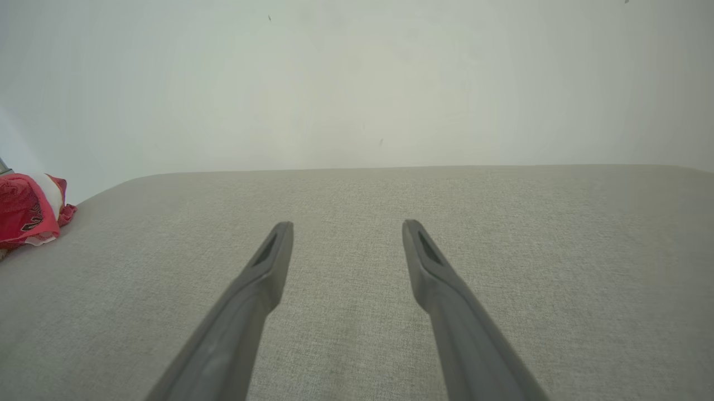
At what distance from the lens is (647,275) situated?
198mm

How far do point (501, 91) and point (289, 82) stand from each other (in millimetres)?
413

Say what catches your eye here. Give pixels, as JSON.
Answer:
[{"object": "garment", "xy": [25, 209]}]

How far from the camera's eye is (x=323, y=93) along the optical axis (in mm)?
553

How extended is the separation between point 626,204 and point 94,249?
0.613 m

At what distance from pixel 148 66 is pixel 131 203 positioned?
0.390 metres

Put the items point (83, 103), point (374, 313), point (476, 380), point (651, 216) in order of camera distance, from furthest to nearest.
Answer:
point (83, 103)
point (651, 216)
point (374, 313)
point (476, 380)

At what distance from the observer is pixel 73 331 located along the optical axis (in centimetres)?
22.3

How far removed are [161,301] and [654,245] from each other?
0.435 m

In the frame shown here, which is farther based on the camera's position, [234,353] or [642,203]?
[642,203]

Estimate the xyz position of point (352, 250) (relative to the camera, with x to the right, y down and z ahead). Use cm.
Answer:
(-0.7, 2.8, 25.8)

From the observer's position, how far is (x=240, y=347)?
2.58 inches

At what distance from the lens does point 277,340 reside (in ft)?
0.637

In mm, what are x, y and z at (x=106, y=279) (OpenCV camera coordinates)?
(-264, 61, 269)

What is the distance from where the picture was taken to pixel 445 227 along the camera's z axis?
273mm

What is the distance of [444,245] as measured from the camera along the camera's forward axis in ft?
0.821

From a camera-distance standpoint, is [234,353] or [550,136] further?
[550,136]

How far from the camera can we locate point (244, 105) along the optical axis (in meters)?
0.601
